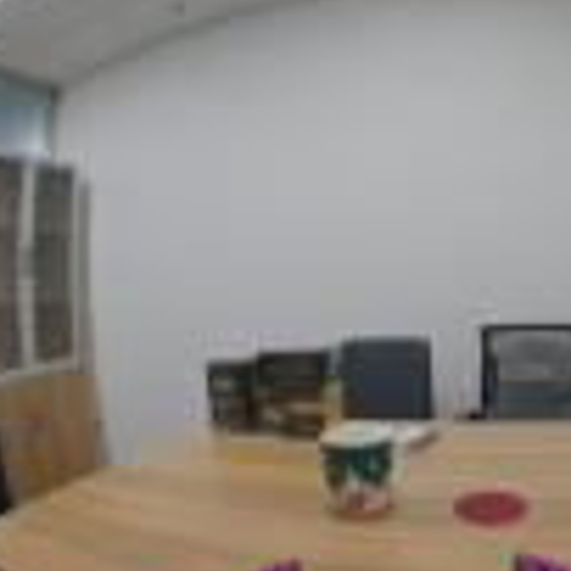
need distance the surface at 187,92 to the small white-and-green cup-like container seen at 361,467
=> 2479 mm or so.
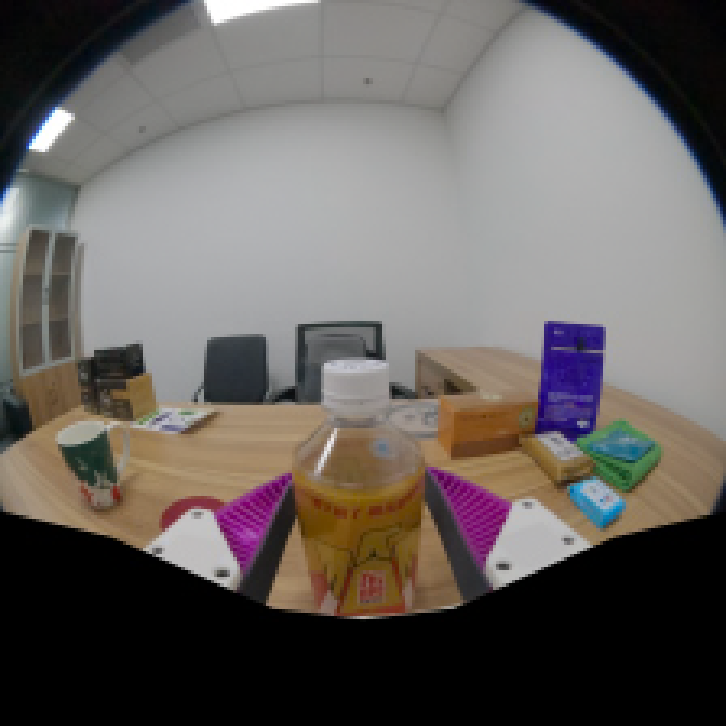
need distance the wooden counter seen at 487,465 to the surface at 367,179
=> 1816 mm or so.
